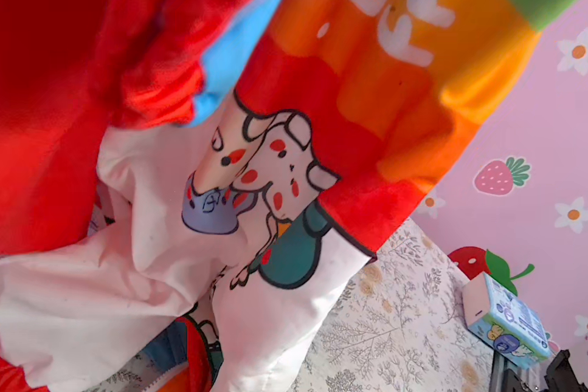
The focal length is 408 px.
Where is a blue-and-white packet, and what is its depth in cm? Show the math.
Position in the image: (505, 320)
Opposite edges: (488, 345), (522, 302)
Apparent size = √((522 - 488)² + (345 - 302)²) = 55 px
Physical size ≈ 9.3 cm
Distance = focal length × physical size / apparent size = 408 × 9.3 / 55 = 69.0 cm
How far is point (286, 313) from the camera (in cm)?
20.3
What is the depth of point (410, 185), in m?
0.174
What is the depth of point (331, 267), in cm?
18.8
